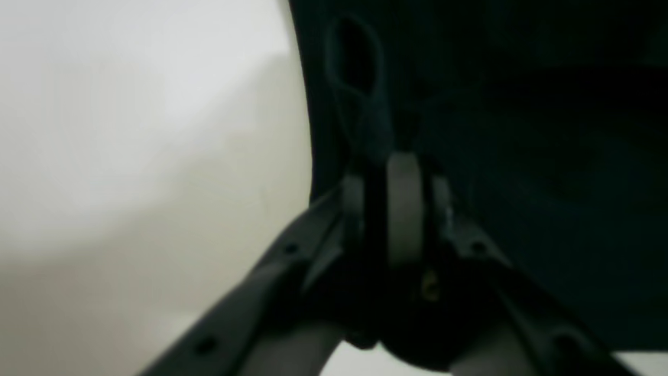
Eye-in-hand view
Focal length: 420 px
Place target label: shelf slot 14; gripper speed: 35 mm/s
Operator: Between the point at <287, 266> and the point at <621, 180>, which is nearer the lens?
Robot: The point at <287, 266>.
Operator: Distance of the point at <408, 83> from the lens? Don't use digits.
Robot: Eighteen centimetres.
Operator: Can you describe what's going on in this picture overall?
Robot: A dark gripper reaches in from the bottom of the view over a piece of very dark, bluish-green cloth. The cloth has a raised fold near the gripper and lies on a pale, plain surface. The picture is dim and rather blurry.
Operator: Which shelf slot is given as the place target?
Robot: Shelf slot 14
Operator: From this vantage point, how far off is the point at <30, 137>? Don't use digits.
Robot: Twenty-eight centimetres.
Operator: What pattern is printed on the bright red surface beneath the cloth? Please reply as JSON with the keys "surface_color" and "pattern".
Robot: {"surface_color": "pale off-white, not bright red", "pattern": "none visible"}
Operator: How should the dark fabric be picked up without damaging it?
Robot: Pinch a raised fold gently and lift slowly so the cloth doesn't snag or stretch.
